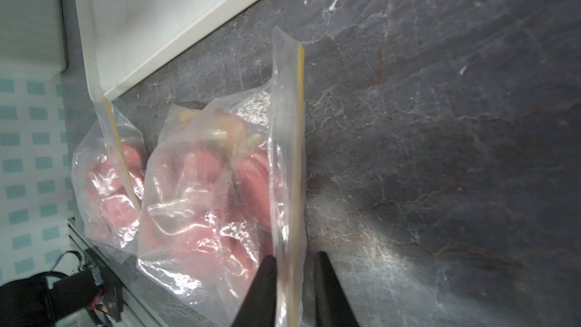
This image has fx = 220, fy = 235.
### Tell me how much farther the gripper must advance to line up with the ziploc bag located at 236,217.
approx. 1.4 inches

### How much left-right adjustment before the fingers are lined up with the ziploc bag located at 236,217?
1.3 inches left

